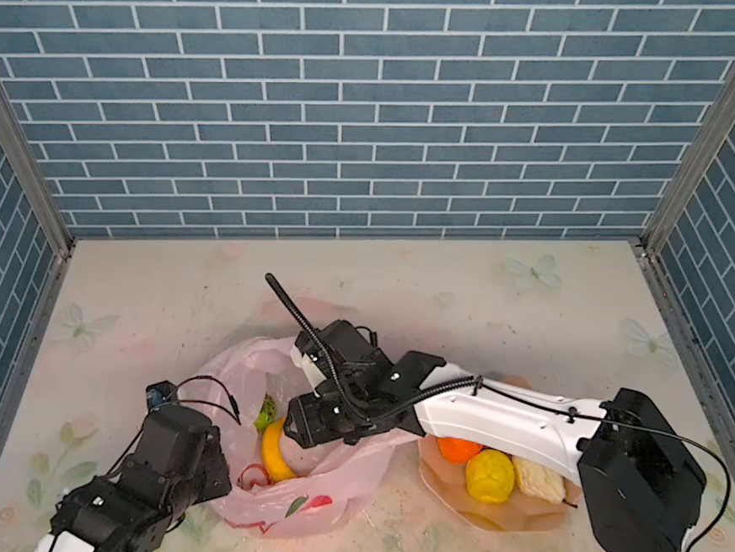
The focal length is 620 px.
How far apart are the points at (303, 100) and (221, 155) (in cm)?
18.9
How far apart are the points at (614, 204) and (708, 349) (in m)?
0.318
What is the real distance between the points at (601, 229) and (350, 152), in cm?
55.1
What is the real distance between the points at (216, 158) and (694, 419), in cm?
92.6
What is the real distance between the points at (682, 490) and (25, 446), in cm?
88.7
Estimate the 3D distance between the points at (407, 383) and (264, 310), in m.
0.523
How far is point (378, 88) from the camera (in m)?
1.013
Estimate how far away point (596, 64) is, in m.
0.984
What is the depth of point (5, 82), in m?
1.003
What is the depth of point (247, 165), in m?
1.136
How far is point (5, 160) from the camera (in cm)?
107.9
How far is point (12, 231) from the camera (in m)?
1.095
